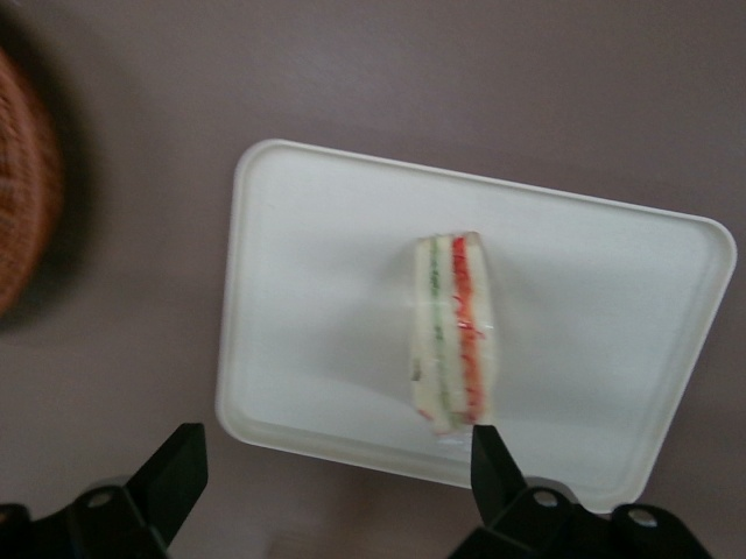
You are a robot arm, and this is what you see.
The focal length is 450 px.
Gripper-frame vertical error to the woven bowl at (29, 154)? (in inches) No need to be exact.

It's 5 inches up.

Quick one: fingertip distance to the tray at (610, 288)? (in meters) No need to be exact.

Around 0.28 meters to the tray at (610, 288).

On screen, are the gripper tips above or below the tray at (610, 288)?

In the photo, the gripper tips are below the tray at (610, 288).

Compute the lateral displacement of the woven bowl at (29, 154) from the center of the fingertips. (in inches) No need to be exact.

Probably 9 inches to the left.

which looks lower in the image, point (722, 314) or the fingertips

In the image, the fingertips appear lower than point (722, 314).

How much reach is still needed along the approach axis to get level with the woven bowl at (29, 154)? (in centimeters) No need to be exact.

About 16 centimeters, forward only.

